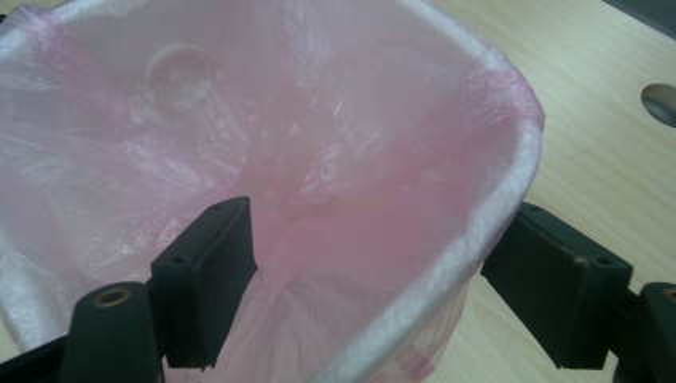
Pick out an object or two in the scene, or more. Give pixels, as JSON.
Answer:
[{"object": "pink bag", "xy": [263, 160]}]

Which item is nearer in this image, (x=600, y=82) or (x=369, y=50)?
(x=369, y=50)

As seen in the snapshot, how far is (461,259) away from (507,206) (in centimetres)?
1.5

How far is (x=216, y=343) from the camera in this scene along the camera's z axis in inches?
2.89

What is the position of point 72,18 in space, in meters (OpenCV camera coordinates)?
(-0.077, -0.050, 0.099)

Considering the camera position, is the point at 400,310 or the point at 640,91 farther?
the point at 640,91

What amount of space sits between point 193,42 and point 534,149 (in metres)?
0.122

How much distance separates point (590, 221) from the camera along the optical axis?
25.2 centimetres

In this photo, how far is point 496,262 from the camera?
0.092 m

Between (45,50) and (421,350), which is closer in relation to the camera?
(45,50)

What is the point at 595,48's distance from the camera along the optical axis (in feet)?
1.074

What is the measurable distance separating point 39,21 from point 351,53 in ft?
0.314

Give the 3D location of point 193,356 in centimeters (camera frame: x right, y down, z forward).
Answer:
(-2.9, 3.3, 6.8)

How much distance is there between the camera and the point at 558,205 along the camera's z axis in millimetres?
256

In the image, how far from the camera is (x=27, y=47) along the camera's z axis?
95 millimetres

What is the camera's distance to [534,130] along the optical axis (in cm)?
8.7

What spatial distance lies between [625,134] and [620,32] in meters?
0.127

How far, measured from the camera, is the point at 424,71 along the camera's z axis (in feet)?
0.377
